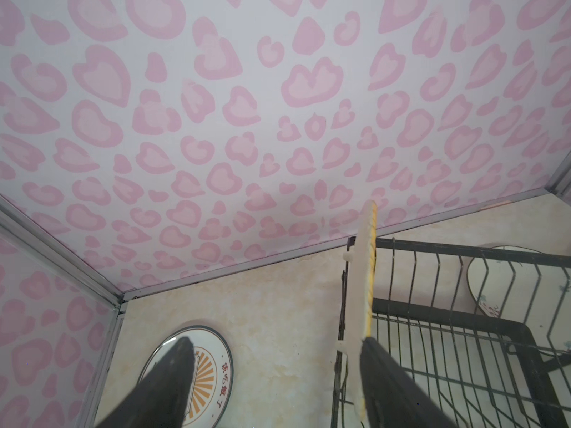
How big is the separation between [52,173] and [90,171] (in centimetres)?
6.4

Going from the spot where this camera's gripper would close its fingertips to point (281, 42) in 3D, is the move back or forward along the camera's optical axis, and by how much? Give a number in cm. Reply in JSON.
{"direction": "forward", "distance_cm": 25.8}

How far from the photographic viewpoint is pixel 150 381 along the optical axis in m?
0.068

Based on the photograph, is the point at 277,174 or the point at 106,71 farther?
the point at 277,174

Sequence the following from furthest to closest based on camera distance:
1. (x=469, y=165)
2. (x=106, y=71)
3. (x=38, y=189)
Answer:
(x=469, y=165), (x=38, y=189), (x=106, y=71)

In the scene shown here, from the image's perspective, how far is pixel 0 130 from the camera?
1.142ft

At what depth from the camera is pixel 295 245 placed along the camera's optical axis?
64.5 cm

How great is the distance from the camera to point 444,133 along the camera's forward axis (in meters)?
0.499

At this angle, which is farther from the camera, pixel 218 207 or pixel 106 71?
pixel 218 207

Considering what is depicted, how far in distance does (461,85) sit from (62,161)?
27.99 inches

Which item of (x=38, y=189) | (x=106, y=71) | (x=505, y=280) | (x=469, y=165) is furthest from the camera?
(x=469, y=165)

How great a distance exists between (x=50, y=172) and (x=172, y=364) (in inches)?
20.41

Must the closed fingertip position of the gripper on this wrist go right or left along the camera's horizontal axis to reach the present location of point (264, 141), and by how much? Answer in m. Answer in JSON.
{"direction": "left", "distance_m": 0.035}

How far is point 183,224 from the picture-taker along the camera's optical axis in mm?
534

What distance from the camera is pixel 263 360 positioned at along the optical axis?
474 mm

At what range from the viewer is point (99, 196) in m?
0.453

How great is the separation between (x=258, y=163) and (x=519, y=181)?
0.659 m

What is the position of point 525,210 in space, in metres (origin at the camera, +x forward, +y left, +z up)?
(0.602, -0.575, 0.009)

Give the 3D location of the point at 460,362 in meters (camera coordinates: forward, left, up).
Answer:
(0.427, -0.300, -0.239)

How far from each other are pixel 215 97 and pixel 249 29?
0.104m

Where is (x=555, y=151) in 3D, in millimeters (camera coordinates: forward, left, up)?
(580, -618, 134)

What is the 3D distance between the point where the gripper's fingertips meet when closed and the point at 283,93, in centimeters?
38.5

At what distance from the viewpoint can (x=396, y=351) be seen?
450mm

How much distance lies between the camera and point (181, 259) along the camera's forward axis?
0.606 meters

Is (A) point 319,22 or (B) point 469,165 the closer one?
(A) point 319,22

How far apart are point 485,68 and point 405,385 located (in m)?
0.550

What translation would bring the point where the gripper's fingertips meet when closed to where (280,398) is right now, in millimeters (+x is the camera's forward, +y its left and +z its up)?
(336, 4, -259)
